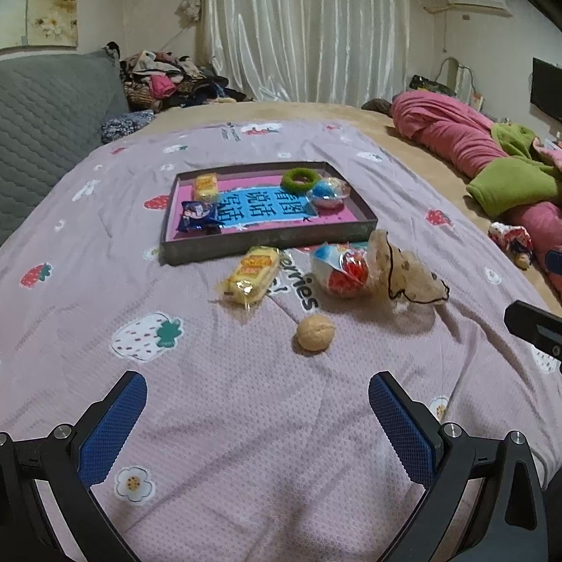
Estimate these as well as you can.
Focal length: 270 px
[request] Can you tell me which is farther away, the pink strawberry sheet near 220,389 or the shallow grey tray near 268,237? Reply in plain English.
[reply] In this photo, of the pink strawberry sheet near 220,389 and the shallow grey tray near 268,237, the more distant one is the shallow grey tray.
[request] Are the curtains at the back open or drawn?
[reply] Drawn closed.
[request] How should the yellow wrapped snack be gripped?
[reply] Gently, to avoid crushing it.
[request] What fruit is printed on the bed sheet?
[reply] The bed sheet is printed with strawberries.
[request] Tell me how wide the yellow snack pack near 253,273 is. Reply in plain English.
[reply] Width-wise, the yellow snack pack near 253,273 comes in at 4 cm.
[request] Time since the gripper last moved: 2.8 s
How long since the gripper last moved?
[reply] The gripper last moved 2.8 s ago.
